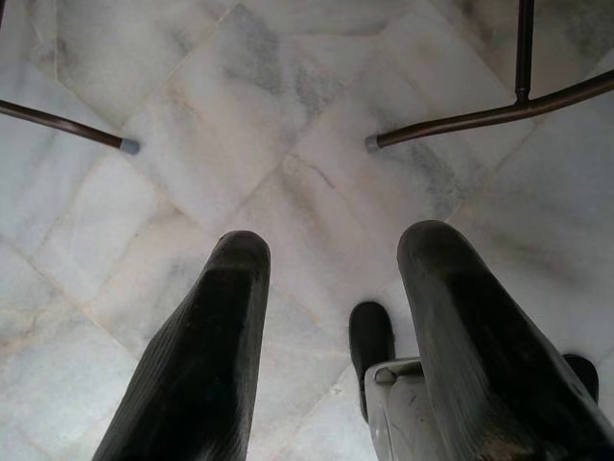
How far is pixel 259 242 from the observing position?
106 mm

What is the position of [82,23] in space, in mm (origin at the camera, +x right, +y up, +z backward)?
(-439, 399, -752)

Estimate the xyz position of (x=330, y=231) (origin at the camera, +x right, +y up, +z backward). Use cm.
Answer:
(3.6, -0.3, -66.2)

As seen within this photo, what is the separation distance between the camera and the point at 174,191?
691 mm

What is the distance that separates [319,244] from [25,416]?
1.945 ft

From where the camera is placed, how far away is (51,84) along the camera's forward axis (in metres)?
0.739

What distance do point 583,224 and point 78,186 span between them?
87.3cm

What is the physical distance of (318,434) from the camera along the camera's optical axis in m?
0.631

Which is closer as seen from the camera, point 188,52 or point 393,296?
point 393,296

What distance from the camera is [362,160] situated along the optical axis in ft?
2.200

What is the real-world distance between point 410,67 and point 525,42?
0.205 metres

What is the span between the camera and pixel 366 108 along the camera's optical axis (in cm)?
67.9

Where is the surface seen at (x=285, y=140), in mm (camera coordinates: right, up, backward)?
(-42, 156, -685)

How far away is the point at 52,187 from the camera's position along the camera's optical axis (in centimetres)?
71.4

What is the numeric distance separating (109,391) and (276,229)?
39.9 centimetres

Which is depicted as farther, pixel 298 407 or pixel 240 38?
pixel 240 38

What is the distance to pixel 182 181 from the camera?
692 millimetres

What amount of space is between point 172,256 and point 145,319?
4.58 inches

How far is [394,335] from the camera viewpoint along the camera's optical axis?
2.083 feet

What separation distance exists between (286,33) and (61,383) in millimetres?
735
